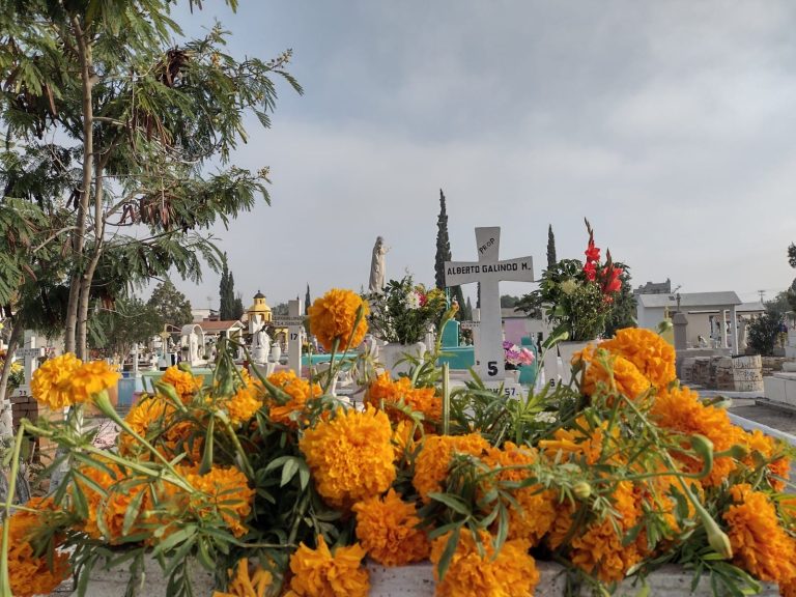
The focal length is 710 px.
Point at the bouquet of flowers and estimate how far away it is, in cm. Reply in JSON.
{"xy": [578, 293], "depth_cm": 466.2}
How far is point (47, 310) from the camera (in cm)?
491.2
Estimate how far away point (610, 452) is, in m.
1.77
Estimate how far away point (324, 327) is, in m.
1.94
